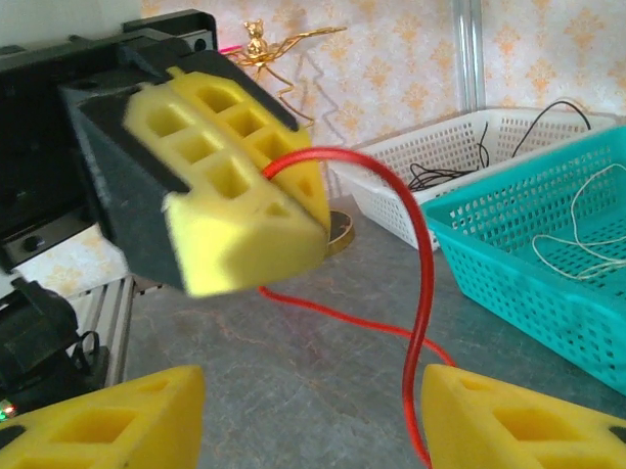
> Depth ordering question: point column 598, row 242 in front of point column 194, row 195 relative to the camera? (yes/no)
No
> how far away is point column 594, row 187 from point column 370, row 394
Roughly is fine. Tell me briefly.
They're about 39 cm apart.
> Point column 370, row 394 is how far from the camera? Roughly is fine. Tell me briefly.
36 cm, roughly.
